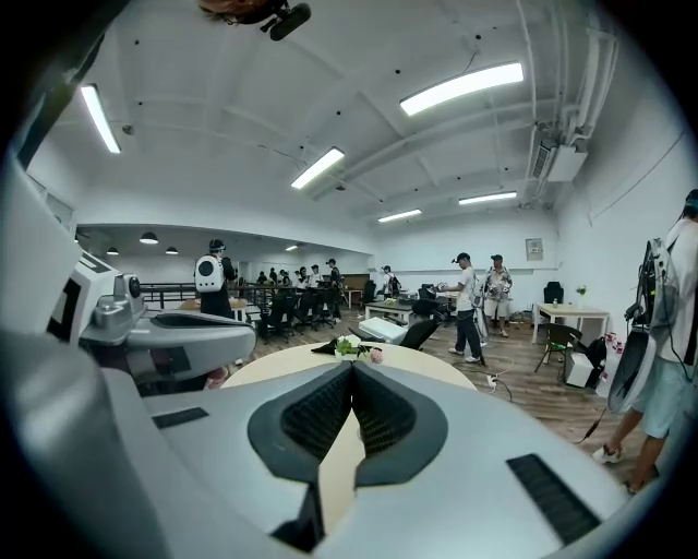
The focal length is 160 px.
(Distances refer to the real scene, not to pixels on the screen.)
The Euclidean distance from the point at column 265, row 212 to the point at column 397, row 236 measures four hundred twelve centimetres.
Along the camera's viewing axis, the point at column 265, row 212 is three hundred twenty-three centimetres out.
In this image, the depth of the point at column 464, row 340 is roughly two hundred nineteen centimetres.
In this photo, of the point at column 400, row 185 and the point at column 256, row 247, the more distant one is the point at column 256, row 247.
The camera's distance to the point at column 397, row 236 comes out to five hundred forty-six centimetres.
